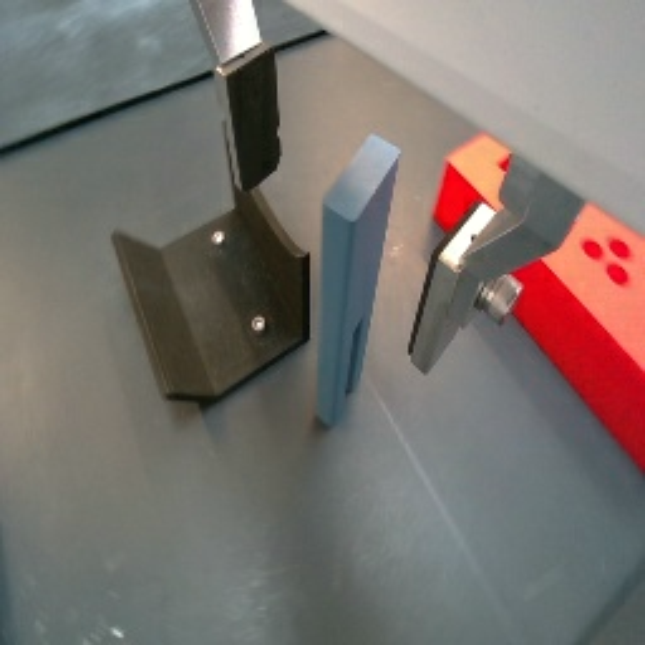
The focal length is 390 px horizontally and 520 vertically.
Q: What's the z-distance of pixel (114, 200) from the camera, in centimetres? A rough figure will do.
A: 36 cm
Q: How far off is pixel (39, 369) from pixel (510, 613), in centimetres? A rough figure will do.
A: 34 cm
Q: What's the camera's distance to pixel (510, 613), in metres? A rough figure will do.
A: 0.23 m
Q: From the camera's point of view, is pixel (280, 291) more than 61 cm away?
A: no
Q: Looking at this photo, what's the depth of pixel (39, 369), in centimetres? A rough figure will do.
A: 29 cm
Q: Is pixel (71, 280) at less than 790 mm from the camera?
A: yes
